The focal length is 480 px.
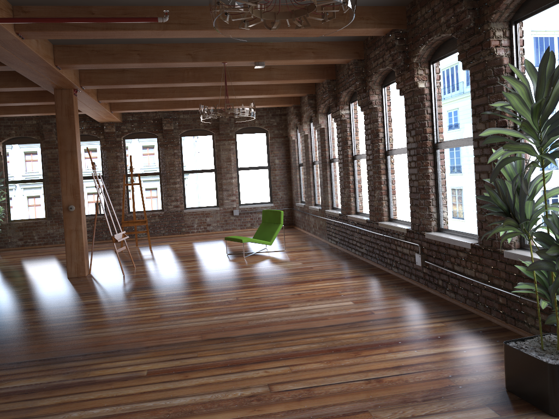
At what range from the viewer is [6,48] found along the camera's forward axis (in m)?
5.45

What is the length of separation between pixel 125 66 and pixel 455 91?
438 centimetres

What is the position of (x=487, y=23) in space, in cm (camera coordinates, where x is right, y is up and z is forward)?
(183, 144, 425)

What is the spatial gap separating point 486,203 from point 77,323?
4384mm

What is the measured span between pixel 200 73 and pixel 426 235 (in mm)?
4711

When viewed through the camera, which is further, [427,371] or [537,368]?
[427,371]

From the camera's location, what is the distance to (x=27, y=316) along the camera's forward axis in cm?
568

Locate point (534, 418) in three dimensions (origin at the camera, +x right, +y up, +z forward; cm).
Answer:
(146, -132, 276)

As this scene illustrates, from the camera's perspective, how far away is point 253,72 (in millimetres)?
8381

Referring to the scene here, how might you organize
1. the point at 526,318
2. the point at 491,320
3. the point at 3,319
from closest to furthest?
1. the point at 526,318
2. the point at 491,320
3. the point at 3,319

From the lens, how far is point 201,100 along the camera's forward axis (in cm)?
1113

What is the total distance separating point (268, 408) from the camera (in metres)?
3.07

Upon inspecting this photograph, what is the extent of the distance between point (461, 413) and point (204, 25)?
14.5ft

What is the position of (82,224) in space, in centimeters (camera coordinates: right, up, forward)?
(-324, -61, 793)

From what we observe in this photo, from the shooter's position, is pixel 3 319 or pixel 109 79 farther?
pixel 109 79

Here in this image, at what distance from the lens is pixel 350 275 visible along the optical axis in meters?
6.83

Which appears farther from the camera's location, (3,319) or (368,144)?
(368,144)

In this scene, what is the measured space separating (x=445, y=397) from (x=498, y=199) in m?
1.30

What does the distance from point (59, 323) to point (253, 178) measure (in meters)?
8.49

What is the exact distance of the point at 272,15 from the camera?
9.31 ft

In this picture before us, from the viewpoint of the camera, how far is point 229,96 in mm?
9785

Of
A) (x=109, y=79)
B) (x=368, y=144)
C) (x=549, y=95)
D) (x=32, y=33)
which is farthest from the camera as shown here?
(x=109, y=79)

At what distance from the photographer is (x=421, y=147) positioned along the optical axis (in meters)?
5.76
